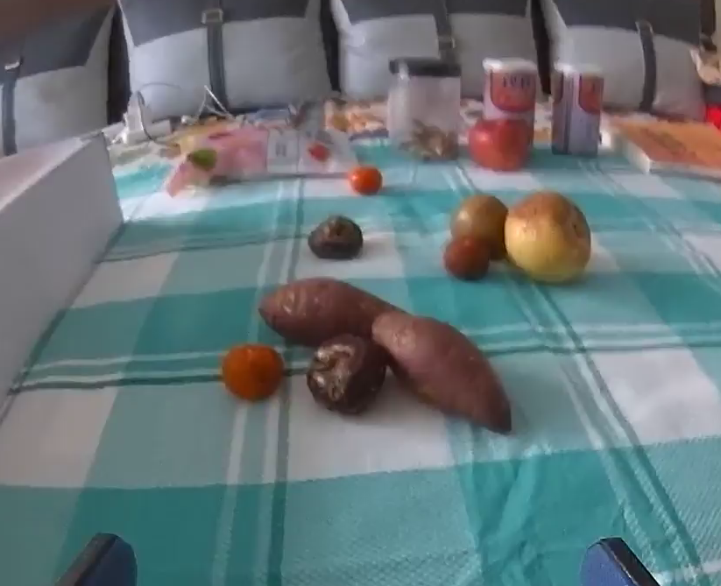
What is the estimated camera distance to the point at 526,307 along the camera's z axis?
13.33 inches

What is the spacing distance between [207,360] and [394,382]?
11.1 cm

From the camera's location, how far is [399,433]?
0.248 metres

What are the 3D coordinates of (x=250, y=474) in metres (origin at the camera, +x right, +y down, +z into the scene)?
(-0.050, 0.081, 0.230)

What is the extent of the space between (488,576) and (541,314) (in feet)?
0.630

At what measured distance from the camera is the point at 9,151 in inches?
49.22

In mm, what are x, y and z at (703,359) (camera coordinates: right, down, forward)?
(213, 33, 286)

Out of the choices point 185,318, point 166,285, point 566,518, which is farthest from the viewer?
point 166,285

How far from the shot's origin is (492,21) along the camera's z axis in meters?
1.291

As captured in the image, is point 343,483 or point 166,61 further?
point 166,61

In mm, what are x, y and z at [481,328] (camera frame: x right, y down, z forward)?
(72, 20, 319)

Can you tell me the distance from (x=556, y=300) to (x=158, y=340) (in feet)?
0.853

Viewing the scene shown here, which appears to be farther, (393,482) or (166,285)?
(166,285)

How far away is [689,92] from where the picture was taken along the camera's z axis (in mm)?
1313

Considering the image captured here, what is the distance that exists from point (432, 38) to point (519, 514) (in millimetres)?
1329

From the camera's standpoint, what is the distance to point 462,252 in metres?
0.362

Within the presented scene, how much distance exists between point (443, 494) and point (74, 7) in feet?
5.567

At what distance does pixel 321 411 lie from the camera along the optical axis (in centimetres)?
26.5

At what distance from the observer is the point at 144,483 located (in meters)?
0.226

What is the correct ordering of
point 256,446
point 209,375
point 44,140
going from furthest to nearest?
1. point 44,140
2. point 209,375
3. point 256,446

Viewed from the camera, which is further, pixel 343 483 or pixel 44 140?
pixel 44 140

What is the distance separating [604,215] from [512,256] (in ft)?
0.602

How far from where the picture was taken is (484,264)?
1.199ft
